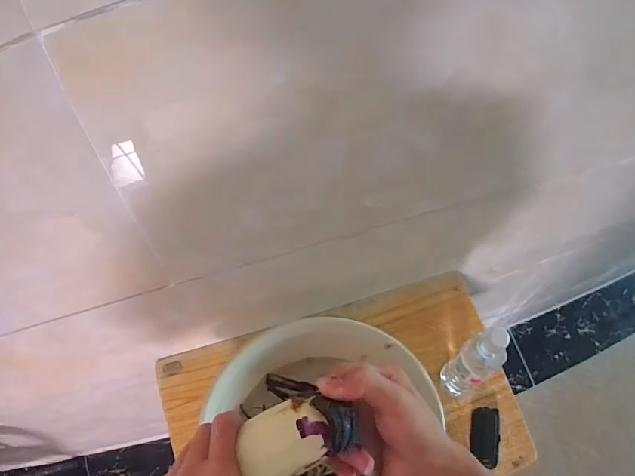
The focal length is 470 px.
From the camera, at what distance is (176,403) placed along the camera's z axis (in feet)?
2.436

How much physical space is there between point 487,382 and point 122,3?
2.653 feet

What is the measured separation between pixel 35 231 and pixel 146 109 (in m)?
0.192

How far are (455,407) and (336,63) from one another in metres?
0.645

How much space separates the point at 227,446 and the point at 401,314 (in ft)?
1.904

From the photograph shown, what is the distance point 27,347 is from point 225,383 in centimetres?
32.5

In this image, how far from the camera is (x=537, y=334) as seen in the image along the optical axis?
1.684 meters

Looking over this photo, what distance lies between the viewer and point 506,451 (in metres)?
0.719

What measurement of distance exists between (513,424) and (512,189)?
16.49 inches

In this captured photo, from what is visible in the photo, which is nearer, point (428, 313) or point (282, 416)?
point (282, 416)

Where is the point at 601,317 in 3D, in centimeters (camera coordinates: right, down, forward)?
(122.9, 31.9, 172.0)

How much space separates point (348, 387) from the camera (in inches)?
12.38

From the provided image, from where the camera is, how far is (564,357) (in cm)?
162.0

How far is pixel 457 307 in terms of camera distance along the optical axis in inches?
33.78

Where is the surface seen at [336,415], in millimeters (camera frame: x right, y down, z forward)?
(13, 117, 292)

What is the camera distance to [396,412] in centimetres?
31.4

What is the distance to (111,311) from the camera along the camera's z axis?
615 millimetres

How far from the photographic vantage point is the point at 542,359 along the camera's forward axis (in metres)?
1.622

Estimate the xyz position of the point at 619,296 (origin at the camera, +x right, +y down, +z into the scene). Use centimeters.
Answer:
(138.2, 24.0, 178.9)
